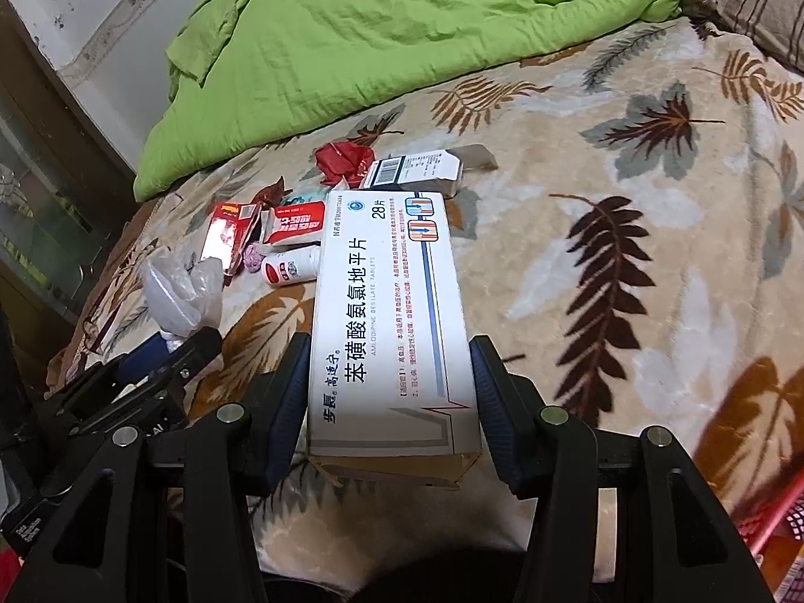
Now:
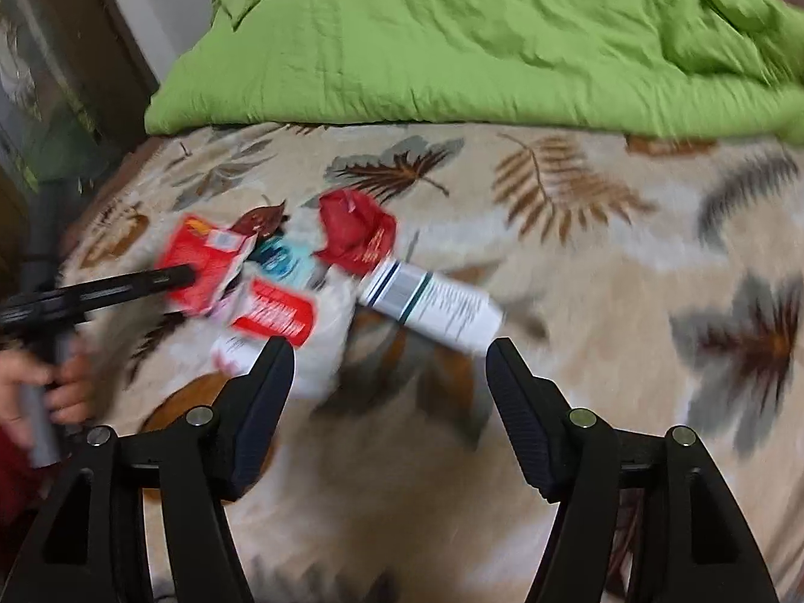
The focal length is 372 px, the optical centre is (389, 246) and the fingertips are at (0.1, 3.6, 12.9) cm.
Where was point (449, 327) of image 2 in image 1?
[426, 174]
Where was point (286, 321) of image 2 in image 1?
[306, 221]
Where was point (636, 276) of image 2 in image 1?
[545, 120]
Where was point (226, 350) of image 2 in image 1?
[271, 260]
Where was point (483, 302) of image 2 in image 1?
[444, 153]
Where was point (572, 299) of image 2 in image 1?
[503, 143]
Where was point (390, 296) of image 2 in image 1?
[382, 176]
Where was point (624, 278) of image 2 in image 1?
[536, 121]
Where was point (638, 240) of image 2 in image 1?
[539, 103]
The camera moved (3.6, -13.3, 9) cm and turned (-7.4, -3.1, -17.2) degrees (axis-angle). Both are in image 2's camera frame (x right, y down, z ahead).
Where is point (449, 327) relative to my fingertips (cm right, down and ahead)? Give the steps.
Same point in image 1: (426, 174)
Lens distortion: small
With the camera's turn undone = (426, 174) rotated by (7.4, 3.1, 17.2) degrees = (476, 141)
Parallax in y = 141 - 327 = -186 px
Pixels from centre = 141 - 246 = -105 px
Depth = (focal length * move down - pixels from centre * move ahead) / parallax = (372 * (-13.3) - (-105) * 9) / (-186) = (-4947.6 - (-945)) / (-186) = -4002.6 / (-186) = 21.5 cm
Right of the camera: about 3.6 cm
Down from the camera: about 4.8 cm
Offset = (right, down, depth) - fingertips = (3.6, 4.8, 21.5) - (0.1, 3.6, 12.9) = (3.5, 1.2, 8.6) cm
Would the fingertips close on that exact spot? no
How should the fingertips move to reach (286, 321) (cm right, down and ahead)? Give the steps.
Same point in image 1: (306, 221)
Lens distortion: small
With the camera's turn undone = (306, 221) rotated by (7.4, 3.1, 17.2) degrees = (344, 152)
Parallax in y = 152 - 321 = -169 px
Pixels from centre = 152 - 246 = -94 px
Depth = (focal length * move down - pixels from centre * move ahead) / parallax = (372 * (-13.3) - (-94) * 9) / (-169) = (-4947.6 - (-846)) / (-169) = -4101.6 / (-169) = 24.3 cm
Right of the camera: about -7.0 cm
Down from the camera: about 5.2 cm
Offset = (right, down, depth) - fingertips = (-7.0, 5.2, 24.3) - (0.1, 3.6, 12.9) = (-7.1, 1.6, 11.4) cm
Would the fingertips close on that exact spot? no
